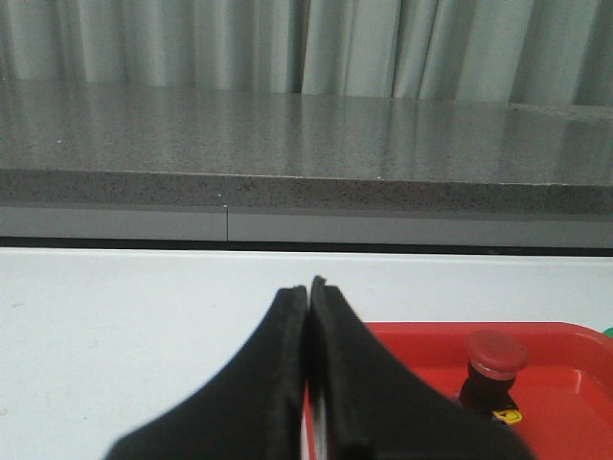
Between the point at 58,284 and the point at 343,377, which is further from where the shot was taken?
The point at 58,284

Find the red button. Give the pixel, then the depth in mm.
493,368, 292 mm

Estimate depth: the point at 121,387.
360 mm

